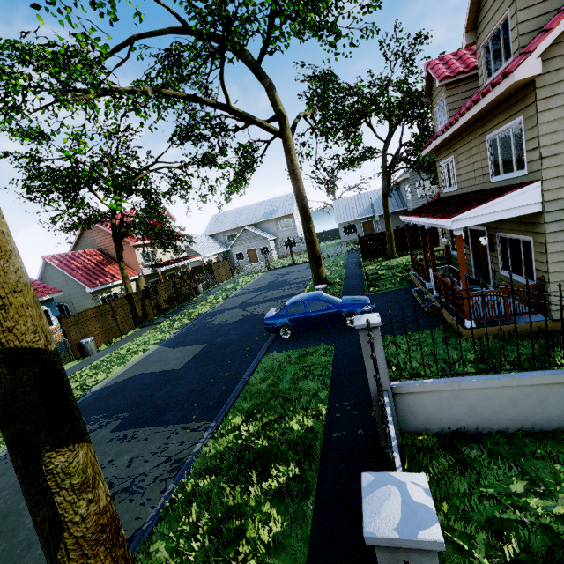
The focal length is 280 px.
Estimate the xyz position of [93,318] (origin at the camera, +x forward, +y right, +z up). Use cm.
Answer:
(1720, -1148, -223)

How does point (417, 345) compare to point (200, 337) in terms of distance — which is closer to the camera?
point (417, 345)

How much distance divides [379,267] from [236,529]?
18.2m

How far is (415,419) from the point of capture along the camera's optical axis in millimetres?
5129

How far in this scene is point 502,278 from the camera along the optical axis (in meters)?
9.38

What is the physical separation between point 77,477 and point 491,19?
480 inches

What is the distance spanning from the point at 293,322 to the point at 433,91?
39.0 feet

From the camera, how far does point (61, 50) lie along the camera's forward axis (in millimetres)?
9625

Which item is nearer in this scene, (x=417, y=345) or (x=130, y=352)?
(x=417, y=345)

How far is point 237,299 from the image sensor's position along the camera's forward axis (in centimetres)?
2241

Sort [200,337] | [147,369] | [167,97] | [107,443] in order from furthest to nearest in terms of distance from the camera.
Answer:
[167,97] → [200,337] → [147,369] → [107,443]

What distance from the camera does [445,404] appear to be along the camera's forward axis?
493 cm

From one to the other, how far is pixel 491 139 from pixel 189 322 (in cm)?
1748

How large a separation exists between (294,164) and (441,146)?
7.67m

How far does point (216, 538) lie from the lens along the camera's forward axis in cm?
423

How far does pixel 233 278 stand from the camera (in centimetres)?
3500

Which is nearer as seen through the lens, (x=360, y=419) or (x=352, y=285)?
(x=360, y=419)

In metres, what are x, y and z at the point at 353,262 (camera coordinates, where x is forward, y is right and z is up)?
(25.50, 6.49, 1.79)

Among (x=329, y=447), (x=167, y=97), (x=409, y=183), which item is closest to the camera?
(x=329, y=447)

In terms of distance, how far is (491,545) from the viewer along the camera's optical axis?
342 cm

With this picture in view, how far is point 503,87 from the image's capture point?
21.5 ft

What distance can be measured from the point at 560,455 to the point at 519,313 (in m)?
4.36

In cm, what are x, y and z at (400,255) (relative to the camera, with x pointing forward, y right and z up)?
(2225, 935, 212)
